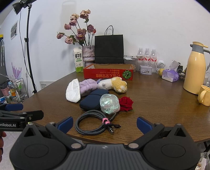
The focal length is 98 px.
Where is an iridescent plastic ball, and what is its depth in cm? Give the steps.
Position in the image: (109, 103)
Endpoints: (107, 93), (112, 114)
Span in the image = √((112 - 107)² + (114 - 93)²) = 22 px
Actual span ≈ 6.0 cm
Distance = focal length × actual span / span in the image = 98 × 6.0 / 22 = 26.7 cm
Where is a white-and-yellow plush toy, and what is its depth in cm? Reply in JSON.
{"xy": [115, 84], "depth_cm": 41.9}
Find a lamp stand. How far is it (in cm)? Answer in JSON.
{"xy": [28, 52], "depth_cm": 66.9}
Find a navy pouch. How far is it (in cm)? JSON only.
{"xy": [92, 100], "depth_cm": 32.5}
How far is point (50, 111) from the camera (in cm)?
31.7
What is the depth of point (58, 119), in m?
0.276
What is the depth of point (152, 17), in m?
0.603
